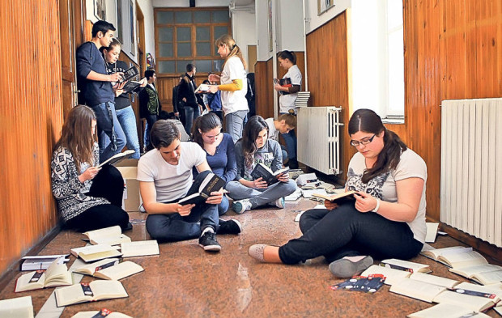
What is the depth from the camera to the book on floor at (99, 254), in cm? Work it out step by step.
Edge pixels: (74, 255), (119, 247)
Actual span parallel to the image plane ≈ 25.7 cm
Apparent span = sqrt((119 - 74)^2 + (255 - 247)^2) = 46 px
Focal length ≈ 570 px
Distance = focal length * actual span / apparent span = 570 * 25.7 / 46 = 318.5 cm
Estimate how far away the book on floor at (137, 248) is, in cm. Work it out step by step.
Edge pixels: (120, 250), (159, 247)
Actual span parallel to the image plane ≈ 22.3 cm
Apparent span = sqrt((159 - 120)^2 + (250 - 247)^2) = 39 px
Distance = focal length * actual span / apparent span = 570 * 22.3 / 39 = 325.9 cm
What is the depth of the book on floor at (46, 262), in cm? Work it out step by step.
Edge pixels: (20, 264), (68, 261)
Actual span parallel to the image plane ≈ 26.2 cm
Apparent span = sqrt((68 - 20)^2 + (264 - 261)^2) = 48 px
Distance = focal length * actual span / apparent span = 570 * 26.2 / 48 = 311.1 cm
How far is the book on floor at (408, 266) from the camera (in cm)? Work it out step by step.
Edge pixels: (381, 261), (432, 271)
Actual span parallel to the image plane ≈ 24.7 cm
Apparent span = sqrt((432 - 381)^2 + (271 - 261)^2) = 52 px
Distance = focal length * actual span / apparent span = 570 * 24.7 / 52 = 270.8 cm
